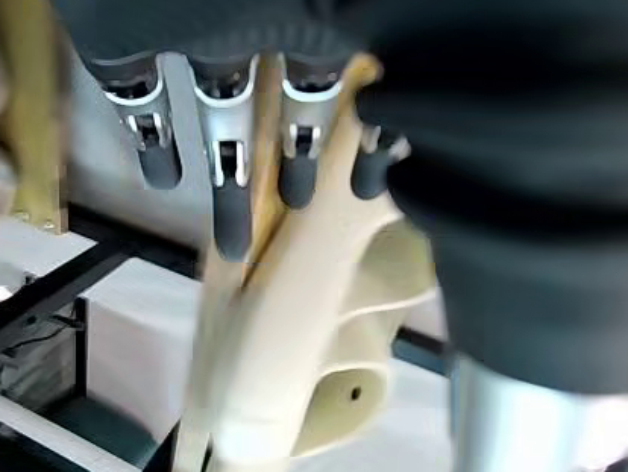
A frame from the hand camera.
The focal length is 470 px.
quick check: the spot at (469, 380) or the spot at (243, 249) closer to cam?
the spot at (469, 380)
Which sits closer to the camera, the spot at (501, 340) or the spot at (248, 199), in this frame?
the spot at (501, 340)
Find the depth of the spot at (551, 407).
~7.0 centimetres
Tell me if the spot at (589, 433) is farther away than the spot at (455, 2). Return a boolean.
true
